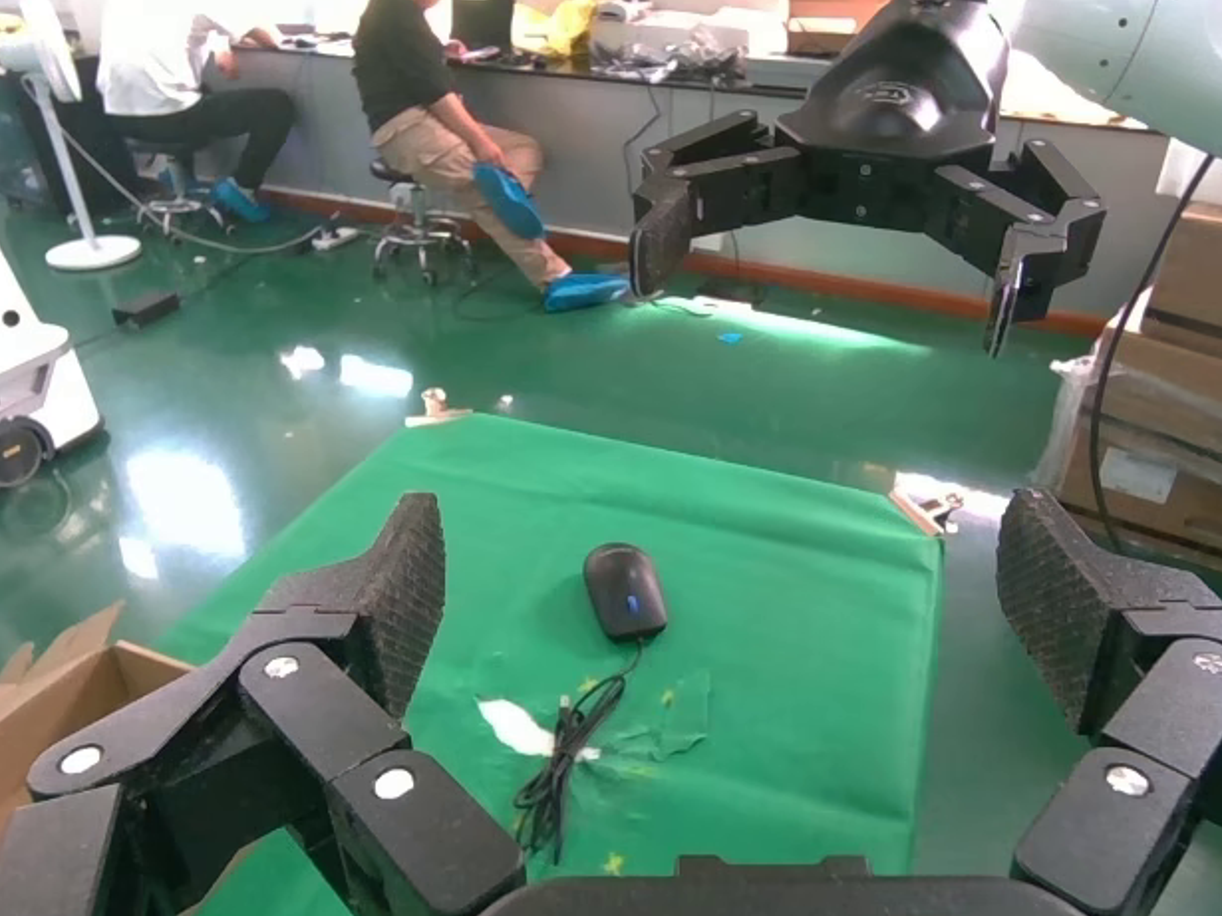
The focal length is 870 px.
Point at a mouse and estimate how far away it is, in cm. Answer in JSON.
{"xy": [626, 591], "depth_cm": 74.8}
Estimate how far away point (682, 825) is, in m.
0.585
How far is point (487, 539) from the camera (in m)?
0.838
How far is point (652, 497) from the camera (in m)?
0.906
